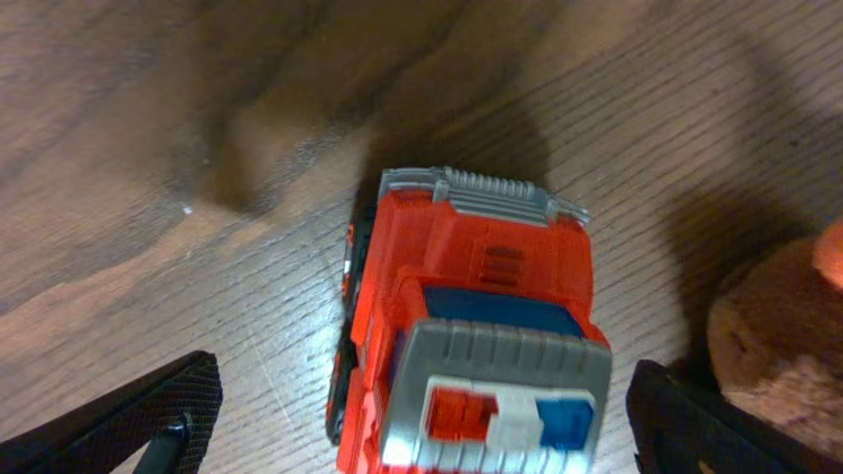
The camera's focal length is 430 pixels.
1. which way vertically in the image should the gripper go to move toward the red toy truck located at (x=472, y=364), down or up?
up
2. Tell me: right or left, which direction moves the gripper away from the brown plush bear located at (x=777, y=310)?
left
3. Horizontally in the photo, is the path from the brown plush bear located at (x=777, y=310) to the red toy truck located at (x=472, y=364) to the right or to the left?
left
4. If the red toy truck located at (x=472, y=364) stays put, does the brown plush bear located at (x=777, y=310) need a nudge closer to the camera or farther from the camera to meet it?
closer
